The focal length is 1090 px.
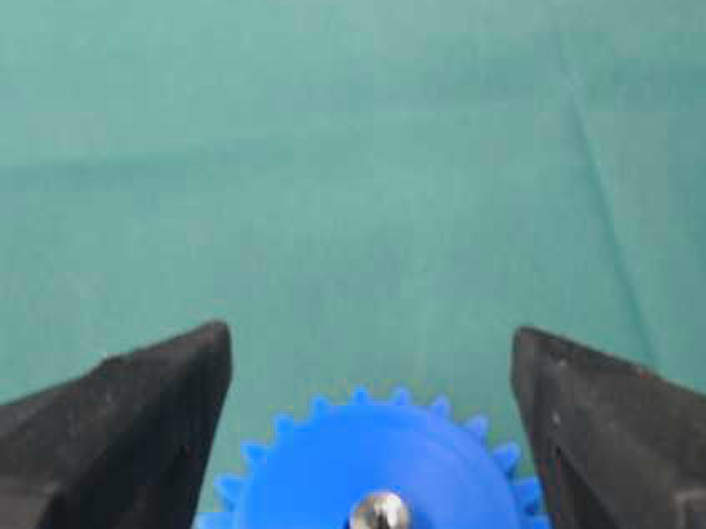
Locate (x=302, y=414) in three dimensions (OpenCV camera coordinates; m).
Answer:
(-0.013, 0.039, 0.279)

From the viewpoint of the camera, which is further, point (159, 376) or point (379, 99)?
point (379, 99)

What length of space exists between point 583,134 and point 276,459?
15.5cm

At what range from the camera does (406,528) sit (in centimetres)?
21.1

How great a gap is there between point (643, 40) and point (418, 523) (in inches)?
7.74

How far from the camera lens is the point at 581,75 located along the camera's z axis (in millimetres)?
340

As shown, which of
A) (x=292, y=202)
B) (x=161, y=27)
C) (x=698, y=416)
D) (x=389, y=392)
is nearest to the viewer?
(x=698, y=416)

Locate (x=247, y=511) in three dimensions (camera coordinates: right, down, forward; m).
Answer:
(-0.022, 0.051, 0.220)

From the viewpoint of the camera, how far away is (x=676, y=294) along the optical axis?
295mm

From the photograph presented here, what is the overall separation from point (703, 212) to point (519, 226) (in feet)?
0.173

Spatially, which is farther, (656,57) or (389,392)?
(656,57)

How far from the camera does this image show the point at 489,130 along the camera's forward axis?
1.081ft

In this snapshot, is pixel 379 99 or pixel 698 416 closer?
pixel 698 416

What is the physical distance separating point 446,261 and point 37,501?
21.7 cm

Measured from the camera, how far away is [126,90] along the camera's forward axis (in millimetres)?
342

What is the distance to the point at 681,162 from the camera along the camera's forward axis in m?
0.320

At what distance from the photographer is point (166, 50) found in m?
0.352

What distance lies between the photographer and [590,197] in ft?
1.031

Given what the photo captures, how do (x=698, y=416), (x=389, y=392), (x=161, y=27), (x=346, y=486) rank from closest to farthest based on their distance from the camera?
(x=698, y=416), (x=346, y=486), (x=389, y=392), (x=161, y=27)

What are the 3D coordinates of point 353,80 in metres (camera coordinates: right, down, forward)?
(0.000, -0.057, 0.342)

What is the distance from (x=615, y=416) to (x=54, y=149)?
0.252m

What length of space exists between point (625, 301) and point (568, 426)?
0.566 ft

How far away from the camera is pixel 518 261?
30.3cm
